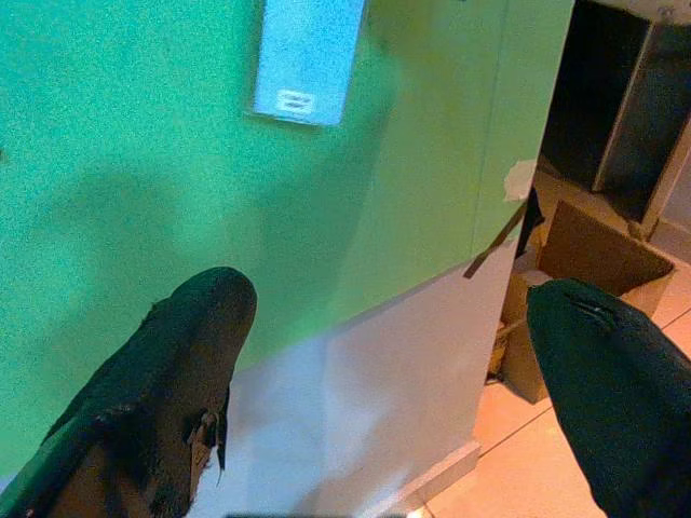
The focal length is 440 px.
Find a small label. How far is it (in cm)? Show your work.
Pixel: (292, 101)
Endpoints: (276, 98), (313, 106)
Span in pixels = sqrt((313 - 276)^2 + (106 - 98)^2) = 38 px
Real span: about 2.2 cm
Depth = focal length * real span / span in pixels = 440 * 2.2 / 38 = 25.5 cm
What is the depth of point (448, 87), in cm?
32.0
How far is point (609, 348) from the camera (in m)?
0.072
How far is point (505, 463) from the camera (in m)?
0.857
